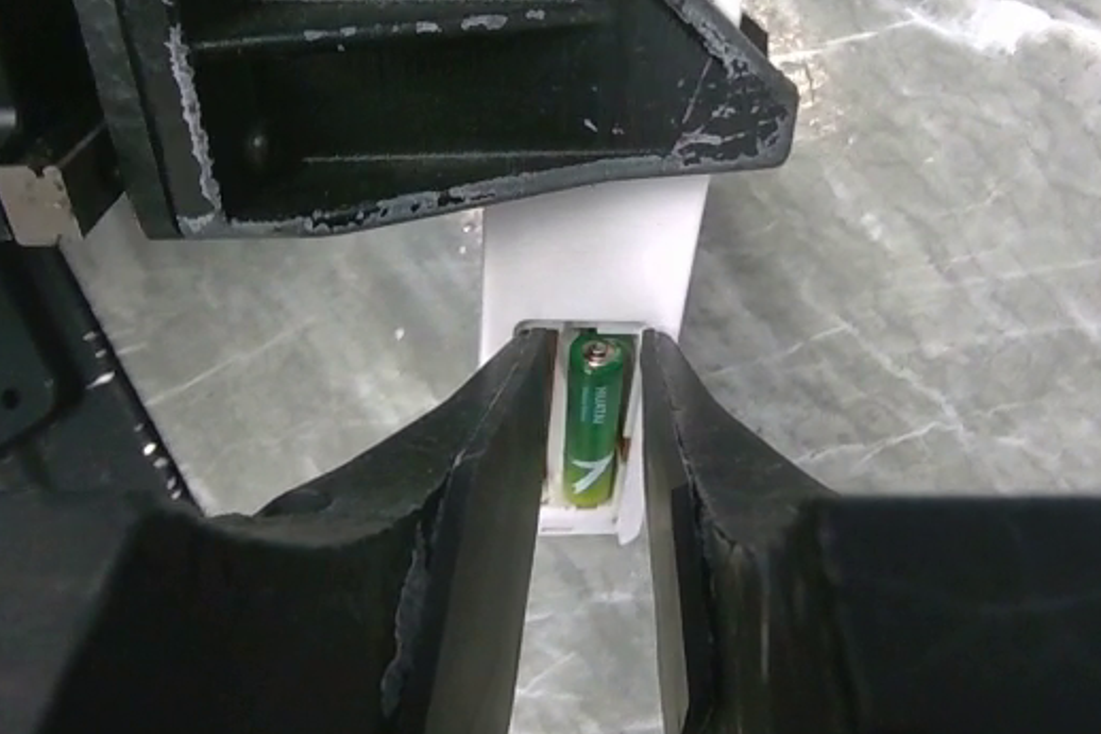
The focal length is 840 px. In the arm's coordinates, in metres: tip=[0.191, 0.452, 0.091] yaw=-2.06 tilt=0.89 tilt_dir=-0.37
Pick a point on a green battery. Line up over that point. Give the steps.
Green battery: pixel (598, 358)
Spot straight below the gripper: (592, 349)
Gap right in the picture: about 0.002 m
Gap up in the picture: about -0.001 m
Picture right, in the arm's axes = (cos(yaw), sin(yaw)) = (cos(-2.06), sin(-2.06)) = (-0.470, -0.883)
Picture up, in the arm's axes = (-sin(yaw), cos(yaw)) = (0.883, -0.470)
Move = gap right * picture right + gap up * picture up = 0.002 * (-0.470, -0.883) + (-0.001) * (0.883, -0.470) = (-0.002, -0.001) m
Target = tip + move = (0.191, 0.452) + (-0.002, -0.001) = (0.189, 0.451) m
Distance to move = sqrt((-0.002)^2 + (-0.001)^2) = 0.002 m
Lined up before moving (within 0.02 m)? 0.002 < 0.02, so yes
